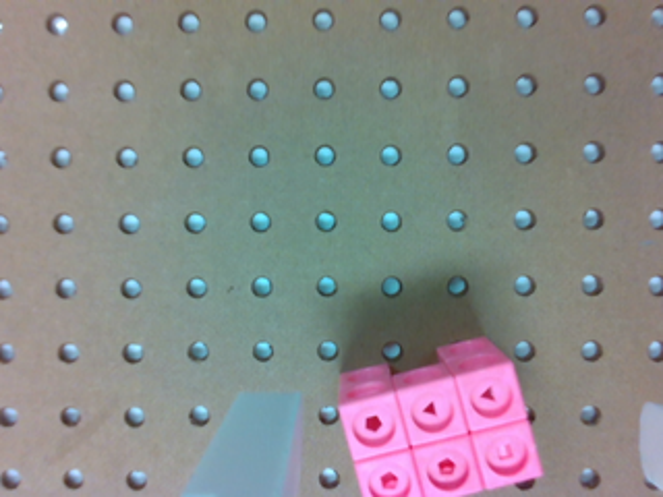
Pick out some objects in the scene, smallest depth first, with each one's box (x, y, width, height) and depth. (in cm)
1. pink block: [340, 364, 68, 98], 20.8 cm
2. pink block: [392, 364, 76, 83], 20.9 cm
3. pink block: [437, 338, 89, 93], 21.0 cm
4. pink block: [470, 420, 73, 69], 21.0 cm
5. pink block: [354, 449, 69, 48], 21.0 cm
6. pink block: [412, 435, 71, 62], 21.6 cm

